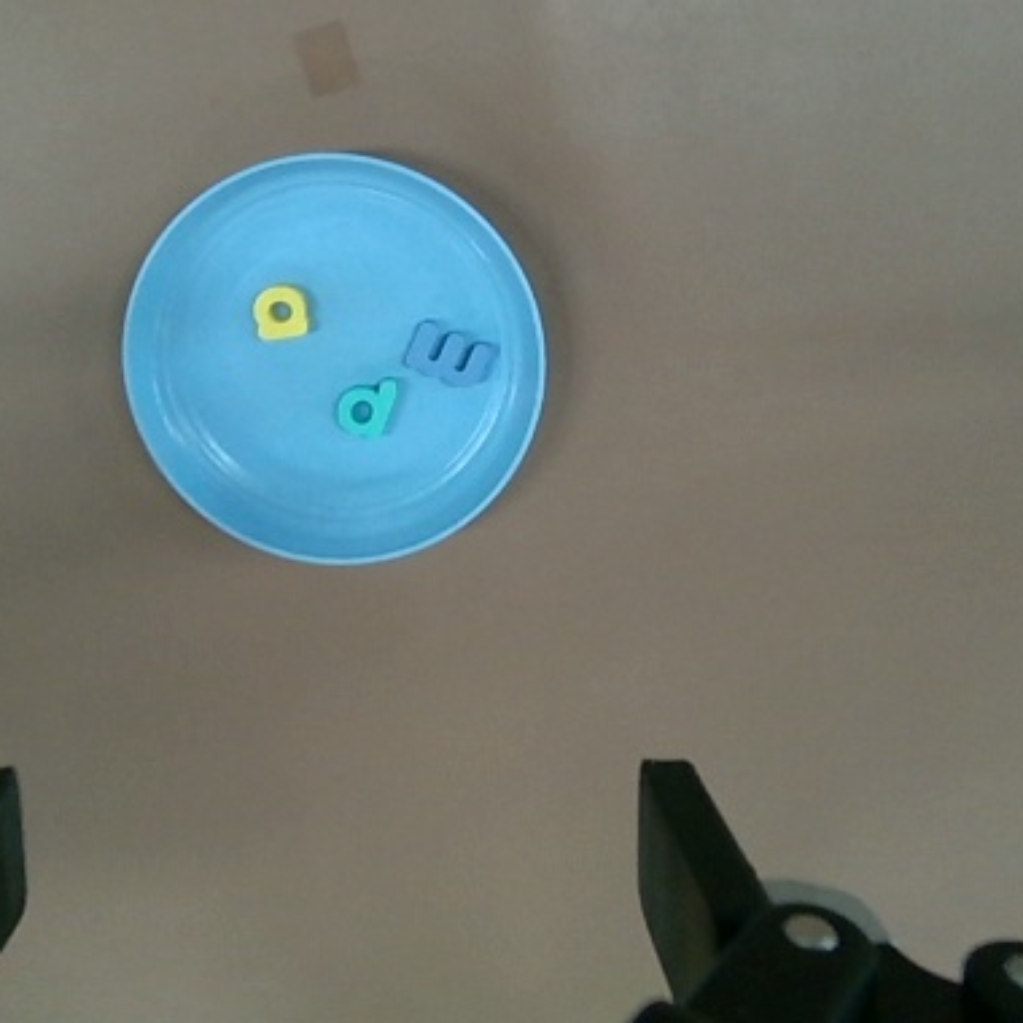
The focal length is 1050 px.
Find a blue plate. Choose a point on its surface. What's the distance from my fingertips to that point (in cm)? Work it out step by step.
Where the fingertips would meet: pixel (336, 783), depth ≈ 16.4 cm
Blue plate: pixel (343, 442), depth ≈ 51.8 cm
Forward = object depth − fingertip depth = 51.8 − 16.4 = 35.4 cm
Right of the fingertips ≈ -1.9 cm
Down from the fingertips ≈ -3.5 cm
Distance = √(forward² + right² + down²) = √(35.4² + (-1.9)² + (-3.5)²) = 35.6 cm
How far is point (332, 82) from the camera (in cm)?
47.5
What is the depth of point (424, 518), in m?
0.514
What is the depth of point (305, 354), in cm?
50.8
